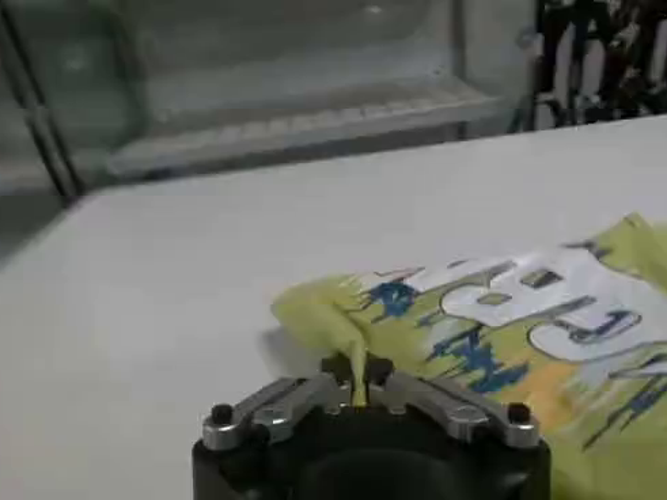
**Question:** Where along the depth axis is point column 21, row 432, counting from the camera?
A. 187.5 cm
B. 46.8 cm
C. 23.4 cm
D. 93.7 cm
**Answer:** C.

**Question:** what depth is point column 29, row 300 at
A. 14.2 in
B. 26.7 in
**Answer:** A.

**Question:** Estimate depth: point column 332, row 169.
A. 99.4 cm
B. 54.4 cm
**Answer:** B.

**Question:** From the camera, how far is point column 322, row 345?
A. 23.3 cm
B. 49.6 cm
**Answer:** A.

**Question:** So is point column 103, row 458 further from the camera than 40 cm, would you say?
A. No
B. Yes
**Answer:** A.

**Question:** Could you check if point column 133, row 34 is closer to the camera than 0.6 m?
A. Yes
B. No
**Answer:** B.

